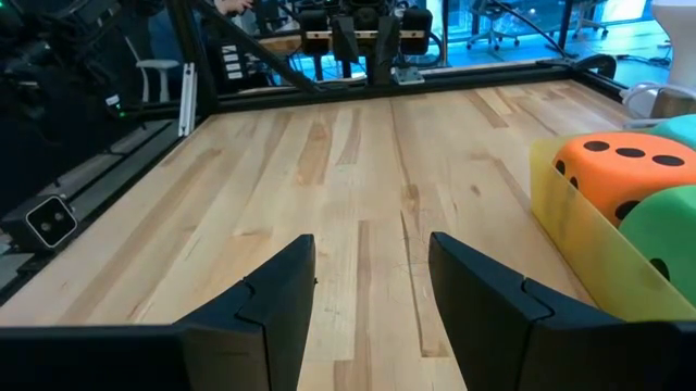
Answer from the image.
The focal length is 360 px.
<question>The yellow tray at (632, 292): still ahead of the fingertips after they advance 54 mm in the direction they face?</question>
<answer>Yep</answer>
<question>How much more forward travel do the fingers need to be level with the orange die at (620, 166)?</question>
<answer>132 mm</answer>
<question>Is the teal die at (675, 129) less than 590 mm from the gripper's fingertips?</question>
<answer>Yep</answer>
<question>Horizontal alignment with the orange die at (620, 166) requires moving which way, left or right?</question>
<answer>Right</answer>
<question>In the gripper frame, how far must I translate up or down so I'm aligned with the yellow tray?</question>
<answer>Down 69 mm</answer>
